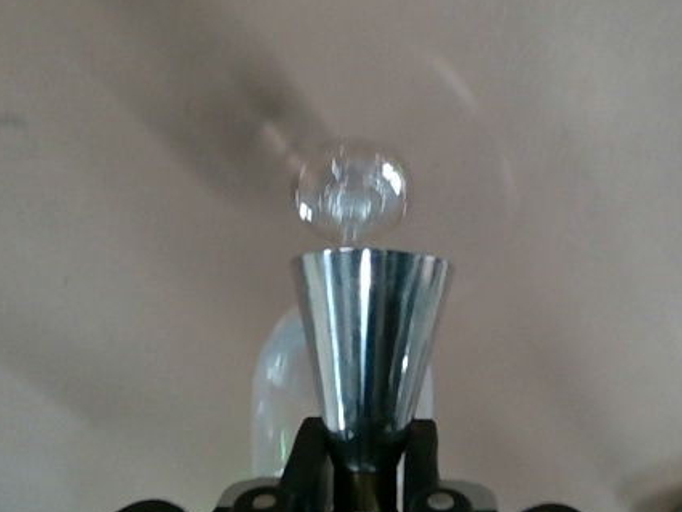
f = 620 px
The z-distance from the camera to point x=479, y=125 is 0.342 metres.
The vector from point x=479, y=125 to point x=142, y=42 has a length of 0.181 metres.
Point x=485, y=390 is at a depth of 0.506 metres.
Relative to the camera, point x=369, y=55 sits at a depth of 0.318 metres.
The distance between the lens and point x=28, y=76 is 0.335 metres.
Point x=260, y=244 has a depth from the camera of 0.407 metres.
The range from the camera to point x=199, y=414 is 0.534 metres.
